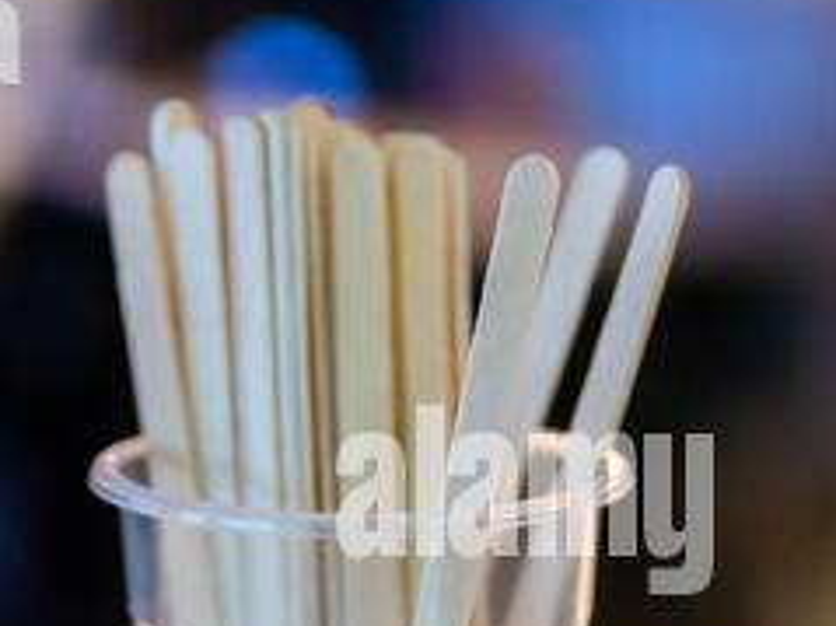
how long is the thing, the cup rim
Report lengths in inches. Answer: 2.9 in
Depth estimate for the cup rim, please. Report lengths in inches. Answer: 18.4 in
